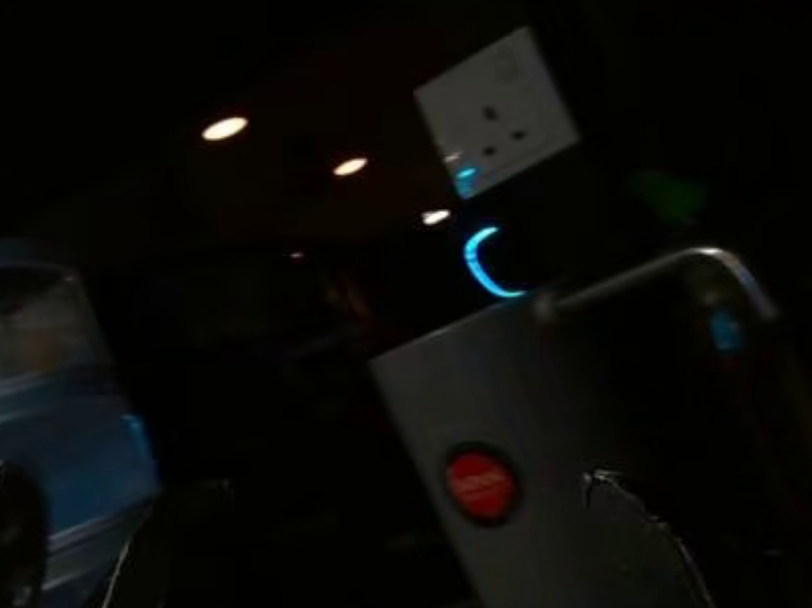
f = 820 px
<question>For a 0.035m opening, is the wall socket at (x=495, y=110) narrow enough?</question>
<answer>no</answer>
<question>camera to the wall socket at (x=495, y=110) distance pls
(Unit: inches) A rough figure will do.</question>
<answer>23in.</answer>
